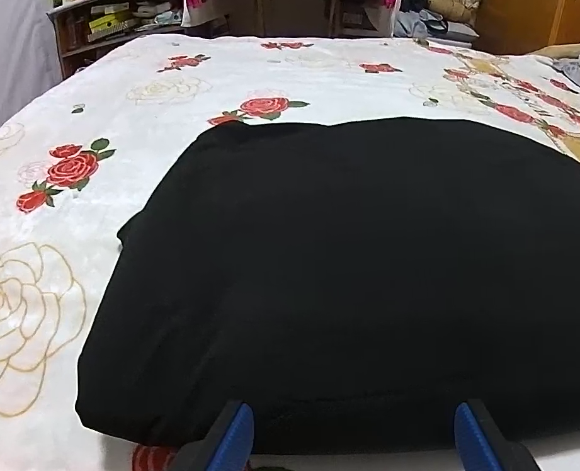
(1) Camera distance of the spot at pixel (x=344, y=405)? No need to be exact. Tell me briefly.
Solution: The distance from the camera to the spot at pixel (x=344, y=405) is 18 centimeters.
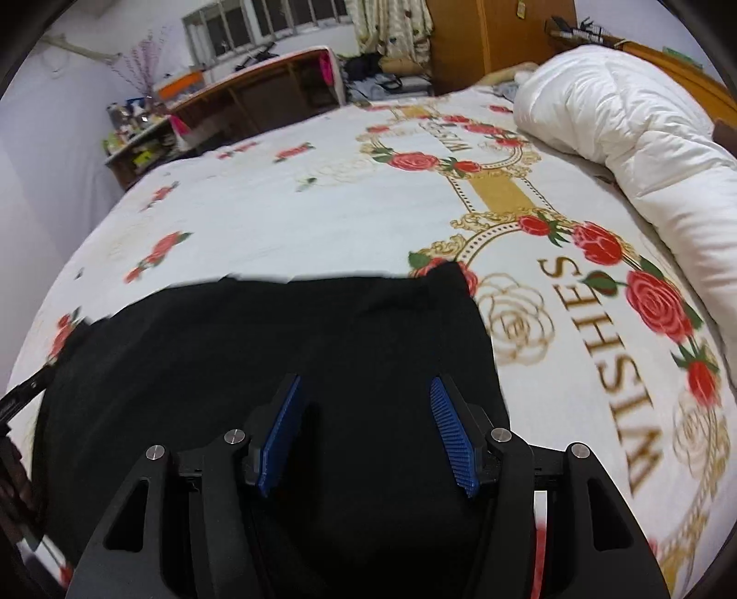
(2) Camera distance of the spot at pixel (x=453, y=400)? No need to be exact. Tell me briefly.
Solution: The distance from the camera to the spot at pixel (x=453, y=400) is 10 centimeters.
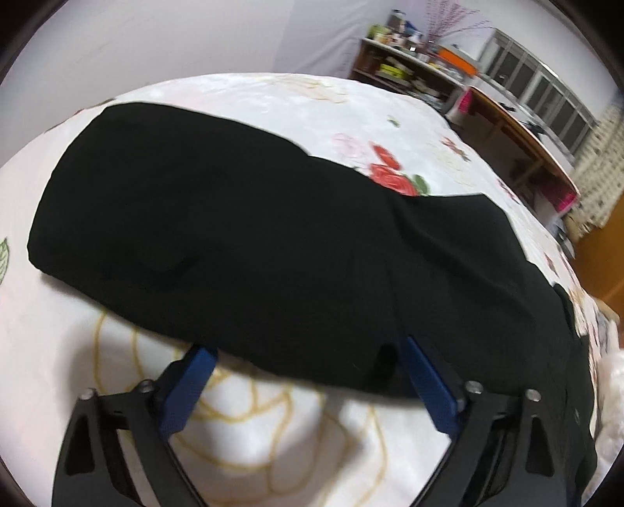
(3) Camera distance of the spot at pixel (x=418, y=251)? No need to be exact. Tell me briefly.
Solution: The distance from the camera to the spot at pixel (x=418, y=251) is 16 centimeters.
